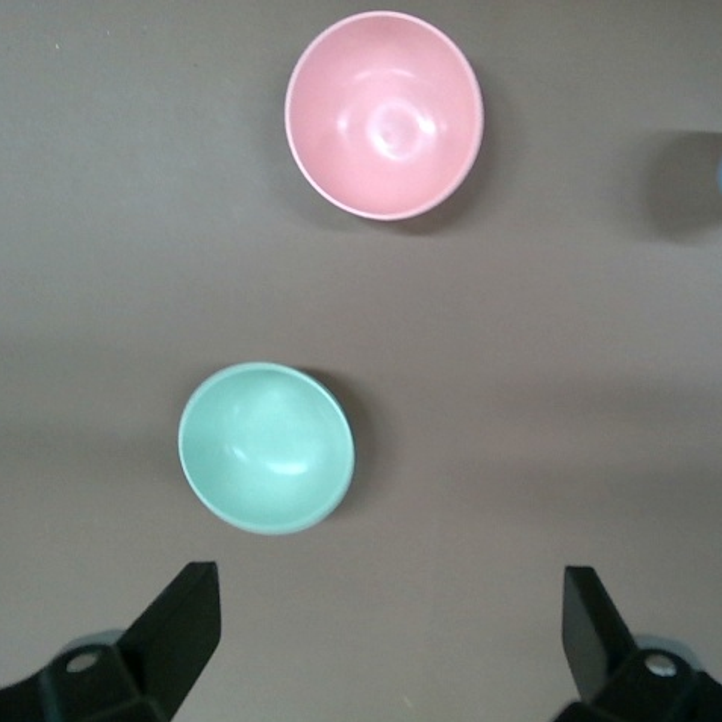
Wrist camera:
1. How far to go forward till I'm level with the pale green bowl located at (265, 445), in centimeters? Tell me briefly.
Looks like 33.5 cm.
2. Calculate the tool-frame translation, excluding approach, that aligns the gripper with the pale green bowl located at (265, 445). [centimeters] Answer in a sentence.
Go 13.1 cm to the left and 4.8 cm down.
